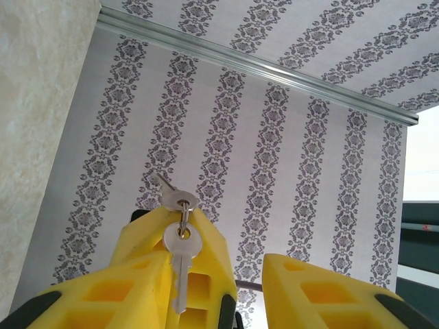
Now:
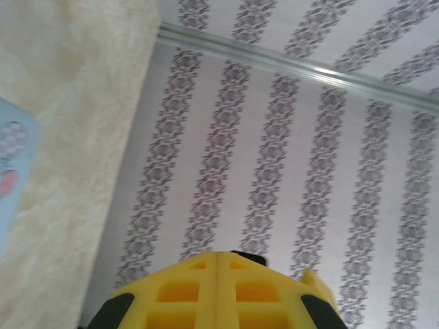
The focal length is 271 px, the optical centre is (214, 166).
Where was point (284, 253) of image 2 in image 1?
[230, 245]
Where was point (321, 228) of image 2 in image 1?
[265, 219]
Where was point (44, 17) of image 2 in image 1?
out of view
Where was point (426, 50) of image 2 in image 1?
[357, 52]
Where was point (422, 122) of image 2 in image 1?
[355, 119]
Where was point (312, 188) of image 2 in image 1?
[257, 181]
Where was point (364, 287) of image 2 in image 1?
hidden
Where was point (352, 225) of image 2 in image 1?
[295, 216]
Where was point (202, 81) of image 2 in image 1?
[147, 72]
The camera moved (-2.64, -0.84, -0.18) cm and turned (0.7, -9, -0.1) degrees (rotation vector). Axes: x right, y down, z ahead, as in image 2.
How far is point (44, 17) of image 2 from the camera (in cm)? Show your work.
Same point in image 1: out of view, so can't triangulate
Depth by eye ≈ 22.9 cm
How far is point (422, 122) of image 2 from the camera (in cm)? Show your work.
Same point in image 1: (355, 119)
Lens distortion: small
Corrected for the turn = (355, 119) rotated by (-0.7, 9, 0.1) degrees = (414, 118)
Disparity in x = 414 - 422 = -8 px, too small to triangulate
Depth by eye ≈ 74.1 cm
